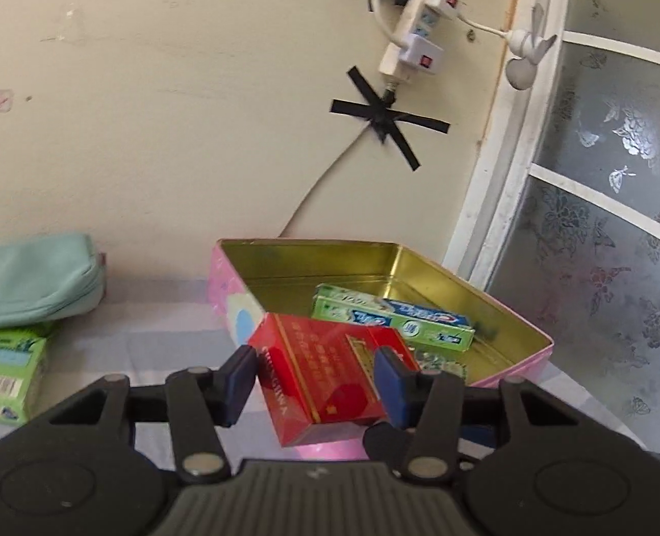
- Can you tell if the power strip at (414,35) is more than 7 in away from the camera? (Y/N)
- Y
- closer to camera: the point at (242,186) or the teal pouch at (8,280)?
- the teal pouch at (8,280)
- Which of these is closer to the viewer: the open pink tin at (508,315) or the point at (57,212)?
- the point at (57,212)
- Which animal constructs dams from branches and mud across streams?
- The beaver.
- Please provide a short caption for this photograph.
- A robotic gripper holds a red box in front of an open metal tin.
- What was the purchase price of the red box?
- The photo cannot show that.
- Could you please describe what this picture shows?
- The picture shows a black gripper grasping a red box beside an open tin with a gold-coloured interior that contains small cartons, with a pale pouch to the left and a power strip and black tape on the wall behind.
